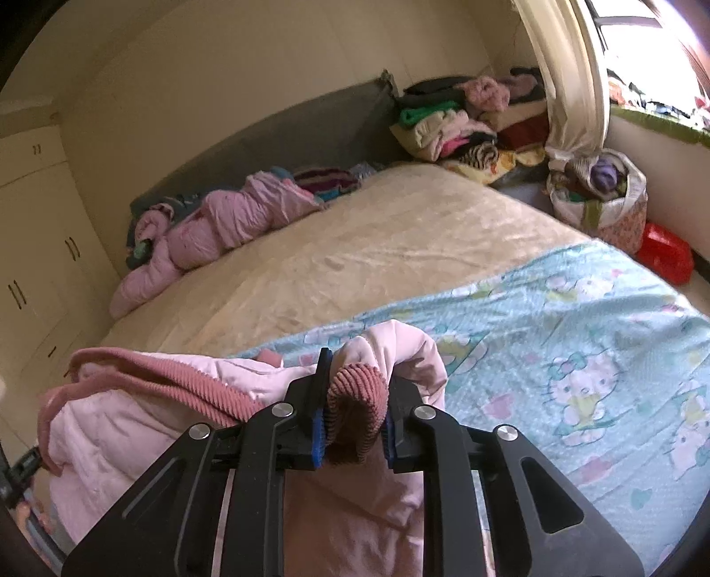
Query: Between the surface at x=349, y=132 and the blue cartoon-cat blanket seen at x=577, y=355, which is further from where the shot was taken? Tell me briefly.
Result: The surface at x=349, y=132 is the more distant one.
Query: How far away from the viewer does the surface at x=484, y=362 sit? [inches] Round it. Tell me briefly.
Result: 11 inches or so.
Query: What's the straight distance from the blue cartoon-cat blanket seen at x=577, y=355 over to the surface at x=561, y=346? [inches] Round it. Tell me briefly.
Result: They're about 1 inch apart.
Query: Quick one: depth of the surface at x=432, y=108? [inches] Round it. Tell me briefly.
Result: Maybe 45 inches.
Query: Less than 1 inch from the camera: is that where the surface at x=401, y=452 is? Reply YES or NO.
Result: NO
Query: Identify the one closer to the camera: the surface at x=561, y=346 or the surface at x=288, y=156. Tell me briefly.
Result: The surface at x=561, y=346 is closer to the camera.
